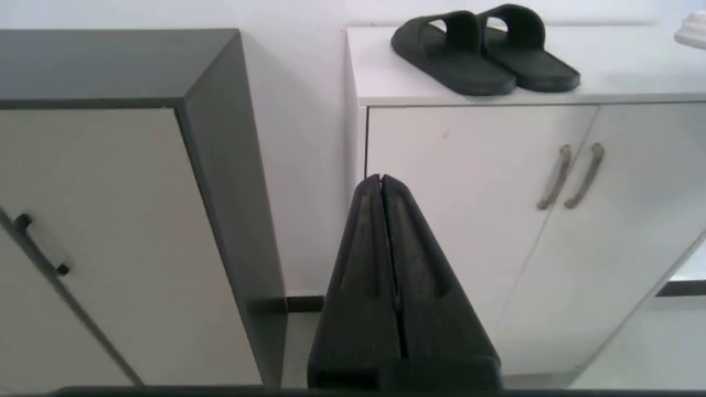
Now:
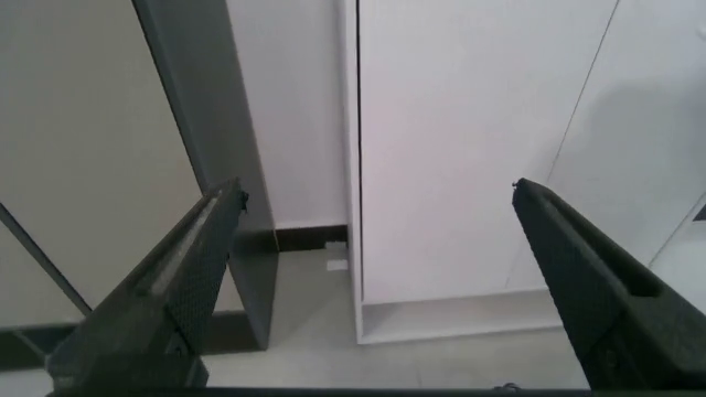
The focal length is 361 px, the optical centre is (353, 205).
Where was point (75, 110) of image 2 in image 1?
[96, 149]
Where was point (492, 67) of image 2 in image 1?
[488, 112]
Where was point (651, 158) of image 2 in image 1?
[645, 194]
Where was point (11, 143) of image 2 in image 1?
[37, 178]
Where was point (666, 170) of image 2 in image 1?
[661, 205]
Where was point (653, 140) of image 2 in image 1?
[647, 178]
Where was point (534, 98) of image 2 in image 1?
[529, 140]
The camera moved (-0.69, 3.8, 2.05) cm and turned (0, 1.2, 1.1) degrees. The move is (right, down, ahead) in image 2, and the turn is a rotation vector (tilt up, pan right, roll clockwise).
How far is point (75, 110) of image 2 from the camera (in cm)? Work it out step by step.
Match in image 1: (96, 149)
Lens distortion: small
With the camera's turn undone = (96, 149) rotated by (0, -1.2, -1.1) degrees = (83, 153)
Disparity in y = 153 - 110 = 43 px
Pixels from centre = 153 - 205 = -52 px
Depth = (focal length × move down - pixels from centre × move ahead) / disparity = (361 × 3.8 - (-52) × 2.05) / 43 = (1371.8 - (-106.6)) / 43 = 1478.4 / 43 = 34.4 cm
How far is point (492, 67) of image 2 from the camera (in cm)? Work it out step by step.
Match in image 1: (488, 112)
Lens distortion: small
With the camera's turn undone = (488, 112) rotated by (0, -1.2, -1.1) degrees = (478, 110)
Disparity in y = 110 - 67 = 43 px
Pixels from centre = 110 - 205 = -95 px
Depth = (focal length × move down - pixels from centre × move ahead) / disparity = (361 × 3.8 - (-95) × 2.05) / 43 = (1371.8 - (-194.75)) / 43 = 1566.55 / 43 = 36.4 cm
